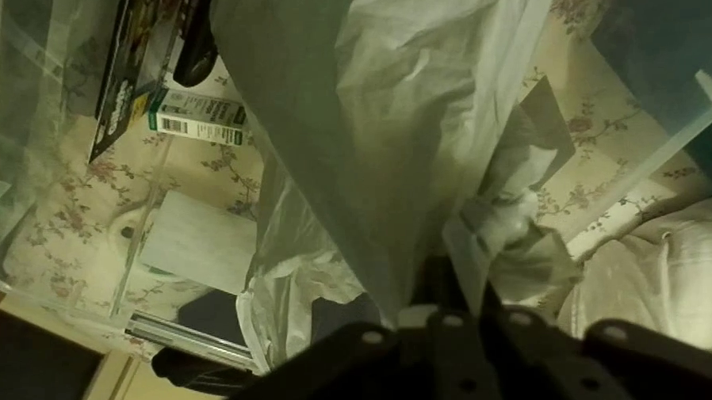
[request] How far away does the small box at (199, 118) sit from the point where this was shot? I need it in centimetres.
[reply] 64.7 centimetres
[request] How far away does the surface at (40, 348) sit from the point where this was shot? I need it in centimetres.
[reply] 125.1 centimetres
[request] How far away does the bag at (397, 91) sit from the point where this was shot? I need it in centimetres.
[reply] 18.0 centimetres
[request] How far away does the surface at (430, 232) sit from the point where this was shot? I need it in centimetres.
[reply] 17.1 centimetres
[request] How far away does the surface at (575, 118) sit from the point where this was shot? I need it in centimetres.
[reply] 65.9 centimetres
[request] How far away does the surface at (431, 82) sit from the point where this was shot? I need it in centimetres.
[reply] 17.6 centimetres
